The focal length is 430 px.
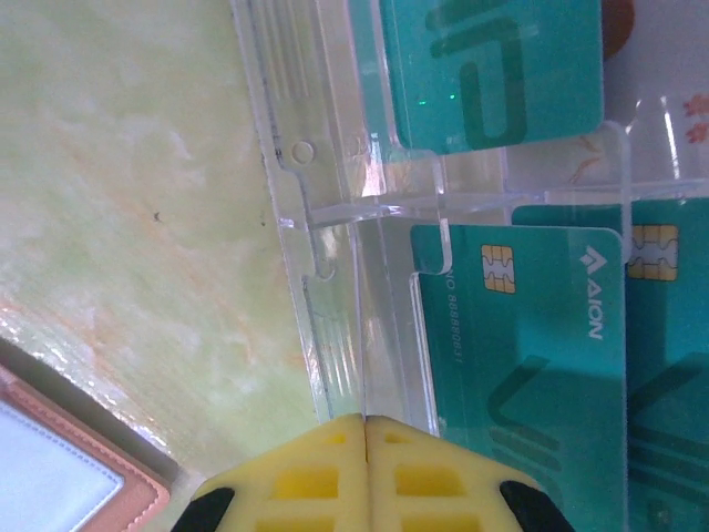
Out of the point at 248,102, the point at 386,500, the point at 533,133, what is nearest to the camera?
the point at 386,500

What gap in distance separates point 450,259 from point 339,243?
0.137 ft

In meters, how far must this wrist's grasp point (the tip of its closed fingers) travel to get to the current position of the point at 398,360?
0.039

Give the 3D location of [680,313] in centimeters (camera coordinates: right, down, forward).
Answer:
(6.2, 0.9, 8.2)

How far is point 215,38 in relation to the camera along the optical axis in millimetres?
120

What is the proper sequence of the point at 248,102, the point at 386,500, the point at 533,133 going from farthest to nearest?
1. the point at 248,102
2. the point at 533,133
3. the point at 386,500

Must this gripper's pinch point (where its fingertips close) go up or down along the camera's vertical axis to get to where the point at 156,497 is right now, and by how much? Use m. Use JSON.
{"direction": "down", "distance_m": 0.039}

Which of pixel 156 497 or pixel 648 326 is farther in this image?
pixel 156 497

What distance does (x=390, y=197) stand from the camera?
0.388ft

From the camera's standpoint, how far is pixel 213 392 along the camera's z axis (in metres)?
0.140

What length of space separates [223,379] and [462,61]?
0.114 meters

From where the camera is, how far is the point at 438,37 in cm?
9.0

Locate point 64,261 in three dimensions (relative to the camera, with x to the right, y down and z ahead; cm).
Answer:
(-8.3, -0.2, 12.1)

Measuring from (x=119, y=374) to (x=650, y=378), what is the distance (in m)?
0.141

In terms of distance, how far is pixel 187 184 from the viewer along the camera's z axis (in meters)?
0.126

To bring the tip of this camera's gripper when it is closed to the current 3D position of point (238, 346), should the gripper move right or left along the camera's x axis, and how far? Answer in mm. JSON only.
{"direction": "left", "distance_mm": 40}

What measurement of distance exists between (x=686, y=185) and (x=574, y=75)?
28 mm

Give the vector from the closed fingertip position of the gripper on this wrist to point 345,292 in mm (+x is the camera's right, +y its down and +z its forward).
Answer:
(-6, -29, 41)

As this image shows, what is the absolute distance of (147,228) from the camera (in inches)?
4.92

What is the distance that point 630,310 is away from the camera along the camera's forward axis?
0.288ft

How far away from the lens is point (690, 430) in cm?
8.6

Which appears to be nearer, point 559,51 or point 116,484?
point 559,51

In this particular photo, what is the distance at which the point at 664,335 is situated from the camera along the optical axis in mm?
85

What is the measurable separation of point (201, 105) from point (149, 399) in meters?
0.091

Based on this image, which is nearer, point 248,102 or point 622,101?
point 622,101

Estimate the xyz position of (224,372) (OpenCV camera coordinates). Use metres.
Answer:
(-0.043, 0.034, 0.139)

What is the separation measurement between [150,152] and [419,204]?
0.253 ft
